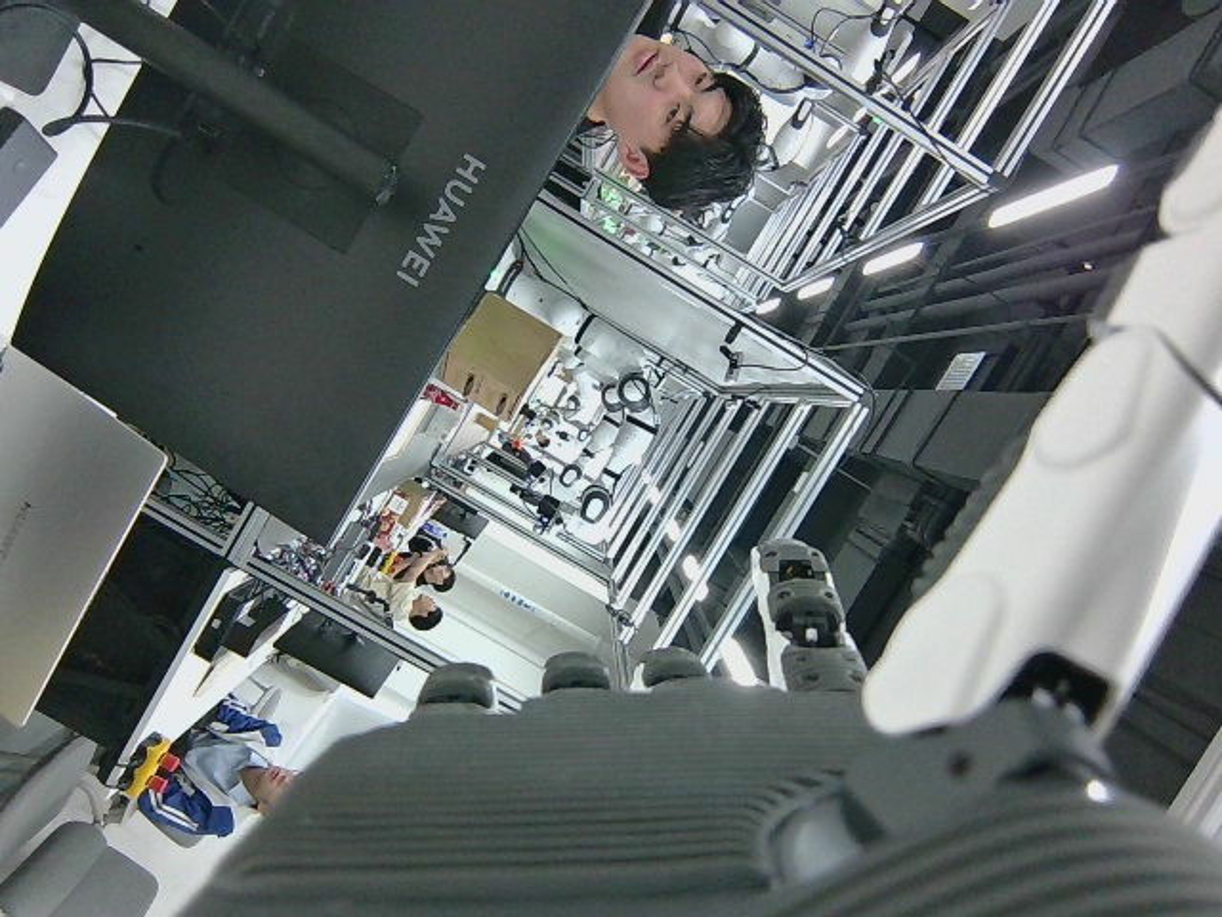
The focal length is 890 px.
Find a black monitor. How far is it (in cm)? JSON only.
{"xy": [289, 249], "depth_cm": 68.2}
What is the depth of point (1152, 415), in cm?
9.9
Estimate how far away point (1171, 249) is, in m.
0.128
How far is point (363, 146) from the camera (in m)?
0.615
